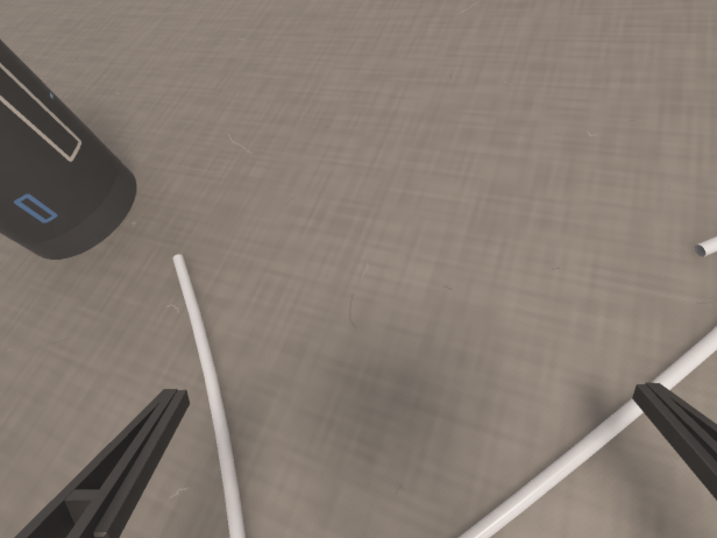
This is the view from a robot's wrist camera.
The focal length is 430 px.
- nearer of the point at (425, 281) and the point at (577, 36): the point at (425, 281)
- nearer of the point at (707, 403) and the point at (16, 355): the point at (707, 403)
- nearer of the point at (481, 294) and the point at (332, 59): the point at (481, 294)
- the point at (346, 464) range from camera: 14 cm
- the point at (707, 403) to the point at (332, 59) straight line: 24 cm
